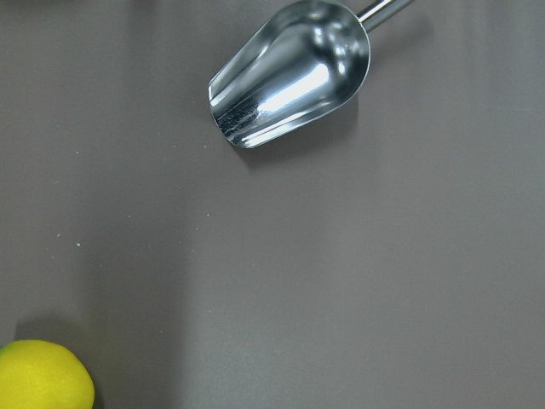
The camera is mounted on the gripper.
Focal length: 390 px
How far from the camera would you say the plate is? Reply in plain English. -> I don't see any plate in this image.
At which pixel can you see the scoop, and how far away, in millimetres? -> <294, 77>, 346 mm
